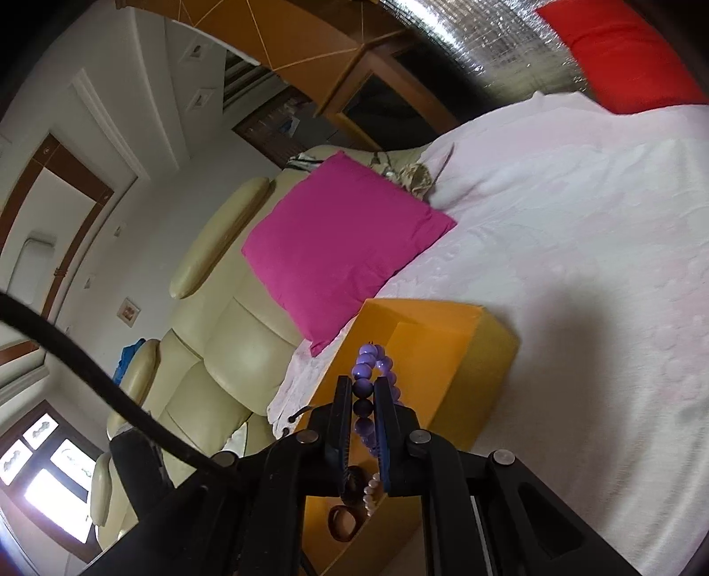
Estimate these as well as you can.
Operator: Checking: how far is the spot at (306, 229) from my camera right now? Round it.
Robot: 0.54 metres.
Operator: Give the depth of the spot at (559, 480) relative to the camera. Round it.
Robot: 0.12 metres.
Operator: the depth at the spot at (218, 423)? Round it.
Robot: 0.74 metres.
